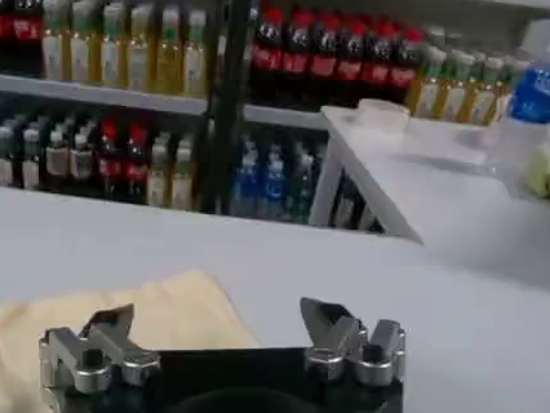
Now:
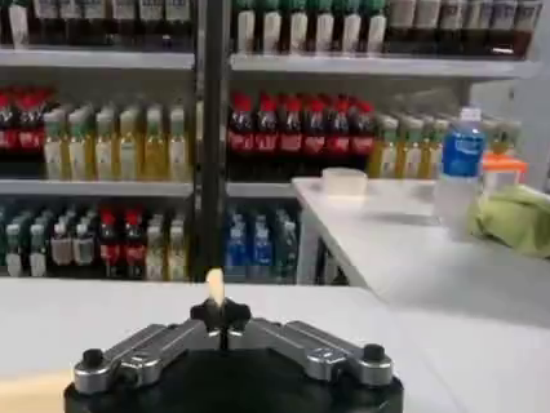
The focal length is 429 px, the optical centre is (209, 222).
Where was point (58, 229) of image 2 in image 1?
[55, 137]
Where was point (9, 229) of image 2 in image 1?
[0, 131]
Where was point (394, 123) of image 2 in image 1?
[441, 56]
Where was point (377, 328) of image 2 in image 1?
[439, 294]
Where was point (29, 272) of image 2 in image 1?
[20, 182]
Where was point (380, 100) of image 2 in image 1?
[425, 27]
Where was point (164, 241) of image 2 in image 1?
[169, 163]
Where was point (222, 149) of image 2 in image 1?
[245, 65]
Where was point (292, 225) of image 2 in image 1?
[310, 159]
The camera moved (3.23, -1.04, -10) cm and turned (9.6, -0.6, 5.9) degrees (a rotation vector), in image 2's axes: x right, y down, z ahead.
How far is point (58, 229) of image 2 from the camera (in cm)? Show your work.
Same point in image 1: (55, 137)
Lens distortion: small
Corrected for the turn = (55, 137) rotated by (-9.6, 0.6, -5.9) degrees = (58, 226)
Parallax in y = 226 - 229 = -3 px, too small to triangulate
Estimated depth ≈ 130.9 cm
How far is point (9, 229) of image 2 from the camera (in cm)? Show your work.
Same point in image 1: (0, 131)
Lens distortion: small
Corrected for the turn = (0, 131) rotated by (-9.6, 0.6, -5.9) degrees = (5, 225)
Parallax in x = 5 - 9 = -4 px, too small to triangulate
Estimated depth ≈ 131.1 cm
